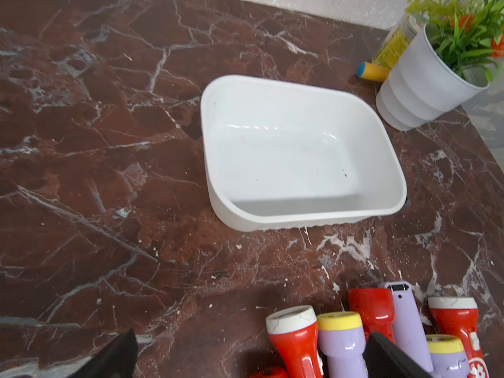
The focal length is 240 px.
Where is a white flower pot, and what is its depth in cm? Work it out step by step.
Position in the image: (424, 90)
Endpoints: (395, 65), (452, 109)
Size in pixels = sqrt((452 - 395)**2 + (109 - 65)**2) = 72 px
Real size ~ 10.9 cm
Distance = focal length * real size / size in pixels = 240 * 10.9 / 72 = 36.3 cm
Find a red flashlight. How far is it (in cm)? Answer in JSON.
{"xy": [454, 310], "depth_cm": 28.3}
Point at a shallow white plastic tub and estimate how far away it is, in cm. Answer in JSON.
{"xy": [301, 162], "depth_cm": 33.5}
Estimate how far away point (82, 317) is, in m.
0.199
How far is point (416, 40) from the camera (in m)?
0.358
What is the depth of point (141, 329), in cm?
20.9
